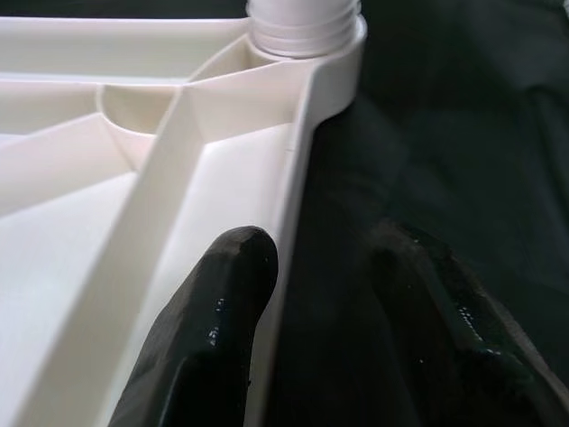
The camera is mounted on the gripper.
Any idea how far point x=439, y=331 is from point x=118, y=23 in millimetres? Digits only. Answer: 200
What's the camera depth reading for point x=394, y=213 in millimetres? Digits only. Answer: 152
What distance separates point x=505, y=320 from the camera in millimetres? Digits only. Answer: 60
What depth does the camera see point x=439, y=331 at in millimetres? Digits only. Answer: 62
